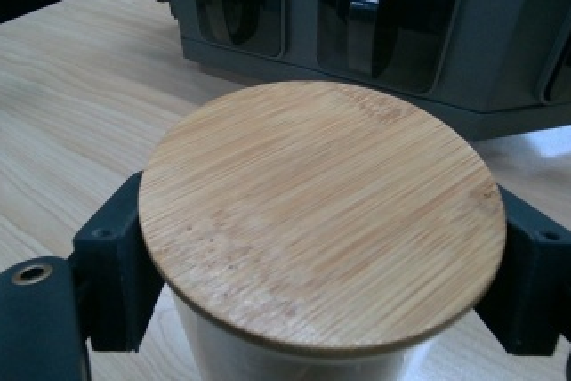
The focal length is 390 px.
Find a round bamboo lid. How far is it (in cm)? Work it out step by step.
Position in the image: (324, 219)
Edge pixels: (141, 219), (504, 219)
Apparent size = 504 - 141 = 363 px
Actual size ~ 6.6 cm
Depth = focal length * actual size / apparent size = 390 * 6.6 / 363 = 7.1 cm
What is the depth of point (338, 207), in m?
0.072
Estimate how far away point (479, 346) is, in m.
0.171
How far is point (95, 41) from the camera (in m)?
0.438
